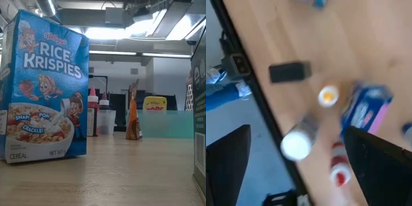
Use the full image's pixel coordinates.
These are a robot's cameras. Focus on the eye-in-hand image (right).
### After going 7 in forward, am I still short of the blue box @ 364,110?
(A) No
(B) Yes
A

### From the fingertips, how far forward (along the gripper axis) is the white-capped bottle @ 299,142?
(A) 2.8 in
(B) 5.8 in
B

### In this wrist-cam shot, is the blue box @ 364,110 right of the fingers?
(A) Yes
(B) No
A

